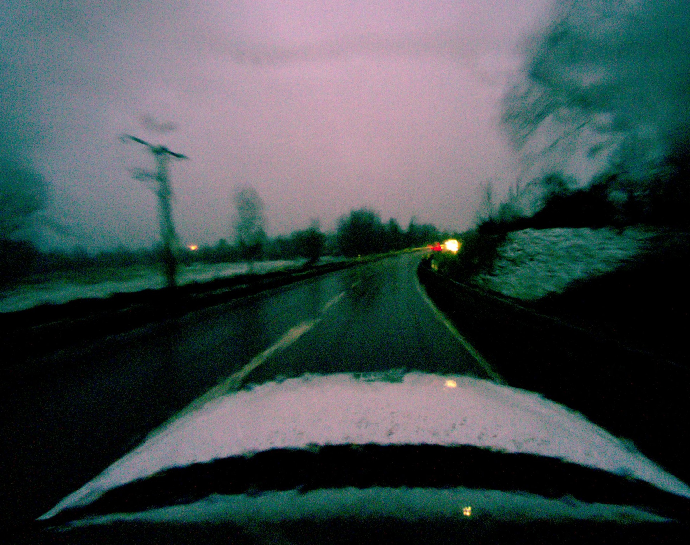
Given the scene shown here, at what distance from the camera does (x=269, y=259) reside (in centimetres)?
1732

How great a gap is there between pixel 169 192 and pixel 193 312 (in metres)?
14.7

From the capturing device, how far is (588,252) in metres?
20.0

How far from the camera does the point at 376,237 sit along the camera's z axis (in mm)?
64684

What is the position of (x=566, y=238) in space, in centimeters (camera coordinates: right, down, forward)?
(1664, -255, 2171)

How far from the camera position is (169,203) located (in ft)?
66.8

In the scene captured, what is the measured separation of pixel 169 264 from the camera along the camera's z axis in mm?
20532

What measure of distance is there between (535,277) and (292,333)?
2007 cm

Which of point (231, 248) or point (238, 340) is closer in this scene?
point (238, 340)

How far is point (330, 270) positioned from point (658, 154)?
24.5 metres

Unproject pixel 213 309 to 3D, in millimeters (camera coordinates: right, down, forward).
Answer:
(-3840, 1056, 9576)

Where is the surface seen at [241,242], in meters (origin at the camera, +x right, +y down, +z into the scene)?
(-7.23, -2.15, 22.46)

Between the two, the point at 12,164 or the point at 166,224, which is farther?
the point at 166,224

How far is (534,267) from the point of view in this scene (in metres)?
21.2

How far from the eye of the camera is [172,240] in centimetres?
2055

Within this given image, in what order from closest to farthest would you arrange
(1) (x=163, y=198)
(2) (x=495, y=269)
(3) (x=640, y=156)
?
(3) (x=640, y=156), (1) (x=163, y=198), (2) (x=495, y=269)

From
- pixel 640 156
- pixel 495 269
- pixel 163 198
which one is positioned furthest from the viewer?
pixel 495 269

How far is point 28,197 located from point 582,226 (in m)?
29.9

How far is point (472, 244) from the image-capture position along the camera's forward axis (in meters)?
35.4

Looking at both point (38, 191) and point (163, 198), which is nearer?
point (38, 191)

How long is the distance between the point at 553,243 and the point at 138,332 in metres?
25.2

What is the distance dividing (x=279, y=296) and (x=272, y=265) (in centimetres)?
171

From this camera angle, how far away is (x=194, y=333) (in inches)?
261
